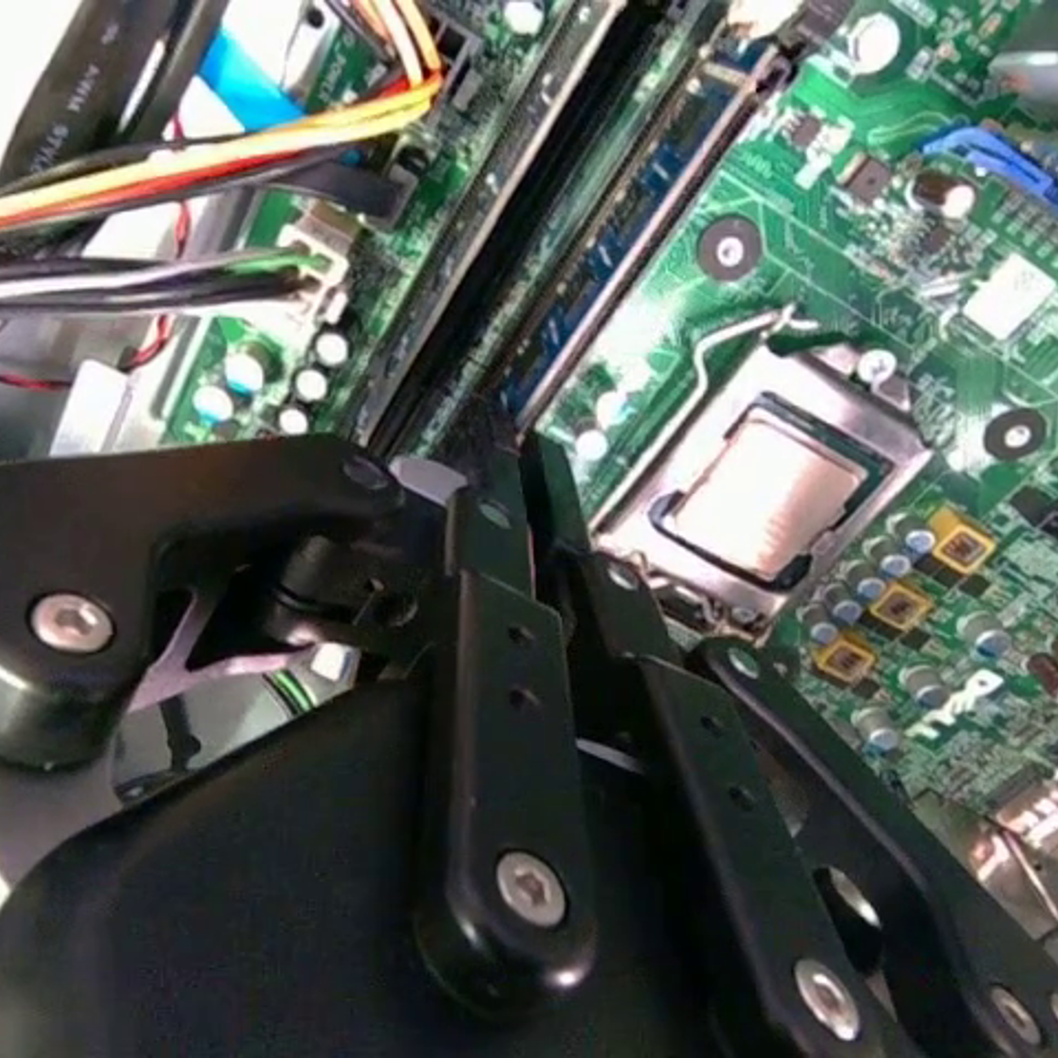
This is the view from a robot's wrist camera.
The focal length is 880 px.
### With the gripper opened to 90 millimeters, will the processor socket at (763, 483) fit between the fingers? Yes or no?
yes

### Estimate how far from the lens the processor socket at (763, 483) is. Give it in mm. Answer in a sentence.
The distance between the lens and the processor socket at (763, 483) is 183 millimeters.

